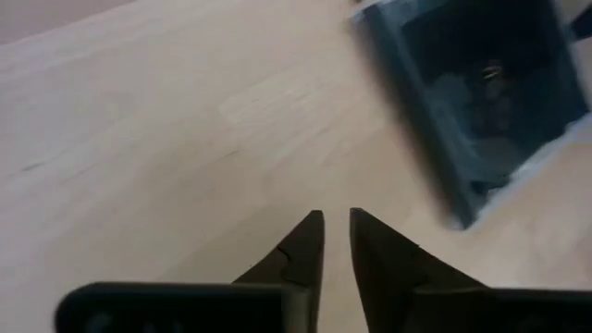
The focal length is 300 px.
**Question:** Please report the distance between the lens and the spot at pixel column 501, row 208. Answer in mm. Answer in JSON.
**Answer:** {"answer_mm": 185}

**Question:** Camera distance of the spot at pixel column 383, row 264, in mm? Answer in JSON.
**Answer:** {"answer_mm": 68}

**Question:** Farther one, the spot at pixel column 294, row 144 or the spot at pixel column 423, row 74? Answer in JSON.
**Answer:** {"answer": "spot at pixel column 423, row 74"}

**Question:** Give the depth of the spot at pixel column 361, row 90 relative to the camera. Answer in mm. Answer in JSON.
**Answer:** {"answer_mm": 150}

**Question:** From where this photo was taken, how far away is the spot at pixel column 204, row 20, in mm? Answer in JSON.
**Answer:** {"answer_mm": 124}

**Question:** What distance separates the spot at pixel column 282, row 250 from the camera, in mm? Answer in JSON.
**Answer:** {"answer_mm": 73}

